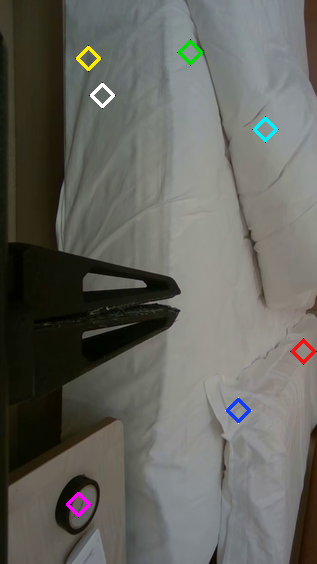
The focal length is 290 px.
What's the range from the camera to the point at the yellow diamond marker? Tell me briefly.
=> Somewhere near 535 millimeters.
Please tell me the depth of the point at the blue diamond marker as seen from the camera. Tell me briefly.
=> Depth: 503 millimeters.
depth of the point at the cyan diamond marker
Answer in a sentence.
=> That's 558 millimeters.
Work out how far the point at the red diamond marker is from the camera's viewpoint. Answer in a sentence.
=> I'd estimate 1054 millimeters.
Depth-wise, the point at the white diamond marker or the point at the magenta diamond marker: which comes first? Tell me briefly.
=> the point at the magenta diamond marker
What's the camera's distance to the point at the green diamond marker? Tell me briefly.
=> 498 millimeters, roughly.
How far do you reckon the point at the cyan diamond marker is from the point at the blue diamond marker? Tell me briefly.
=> Close to 524 millimeters.
